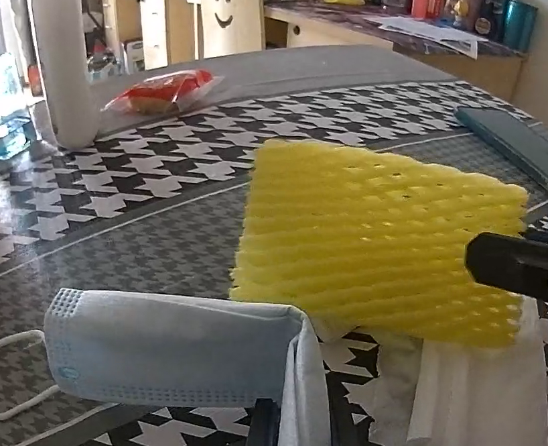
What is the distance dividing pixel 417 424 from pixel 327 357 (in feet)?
0.150

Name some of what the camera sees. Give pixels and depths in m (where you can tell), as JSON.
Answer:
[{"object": "red snack packet", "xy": [163, 96], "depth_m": 0.330}, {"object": "blue glass dish", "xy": [9, 139]}, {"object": "light blue face mask", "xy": [177, 347], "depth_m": 0.112}, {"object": "white pump bottle", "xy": [59, 32], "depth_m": 0.242}, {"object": "white tissue", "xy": [478, 414], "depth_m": 0.119}]

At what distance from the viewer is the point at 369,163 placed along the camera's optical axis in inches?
5.86

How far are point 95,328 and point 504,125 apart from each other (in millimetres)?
375

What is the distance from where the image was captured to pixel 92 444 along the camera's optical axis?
0.389ft

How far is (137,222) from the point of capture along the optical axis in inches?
8.60

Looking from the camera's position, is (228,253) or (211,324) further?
(228,253)

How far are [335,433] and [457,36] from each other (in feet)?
3.212

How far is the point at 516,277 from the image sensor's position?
0.373 ft

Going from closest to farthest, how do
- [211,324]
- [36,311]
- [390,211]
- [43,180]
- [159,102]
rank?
[211,324] → [390,211] → [36,311] → [43,180] → [159,102]

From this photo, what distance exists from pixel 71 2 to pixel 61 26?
19mm

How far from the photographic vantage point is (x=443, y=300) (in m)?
0.141

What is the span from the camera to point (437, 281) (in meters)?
0.141

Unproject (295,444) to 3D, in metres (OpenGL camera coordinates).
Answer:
(0.005, -0.050, -0.084)

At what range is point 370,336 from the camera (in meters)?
0.160

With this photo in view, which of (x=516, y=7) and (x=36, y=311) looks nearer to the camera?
(x=36, y=311)

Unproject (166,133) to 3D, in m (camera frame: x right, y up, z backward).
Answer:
(-0.083, 0.071, -0.308)

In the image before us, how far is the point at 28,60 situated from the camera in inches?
110.87
